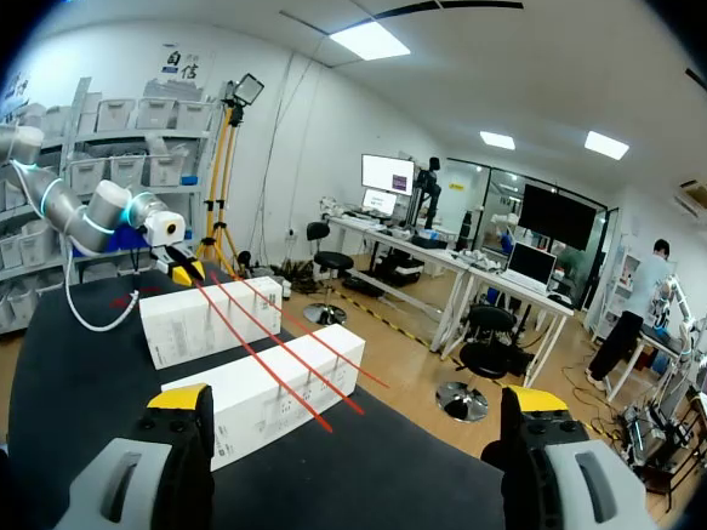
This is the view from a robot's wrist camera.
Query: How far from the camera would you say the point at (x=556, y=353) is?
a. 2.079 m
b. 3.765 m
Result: a
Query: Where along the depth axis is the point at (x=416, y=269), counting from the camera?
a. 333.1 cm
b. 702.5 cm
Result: a
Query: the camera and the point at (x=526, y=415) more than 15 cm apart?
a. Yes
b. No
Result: b
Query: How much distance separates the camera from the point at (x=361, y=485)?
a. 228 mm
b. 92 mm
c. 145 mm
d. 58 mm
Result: a
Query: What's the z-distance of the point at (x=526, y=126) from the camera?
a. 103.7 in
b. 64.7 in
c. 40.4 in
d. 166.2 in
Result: a
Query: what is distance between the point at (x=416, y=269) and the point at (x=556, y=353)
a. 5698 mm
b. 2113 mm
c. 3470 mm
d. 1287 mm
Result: b
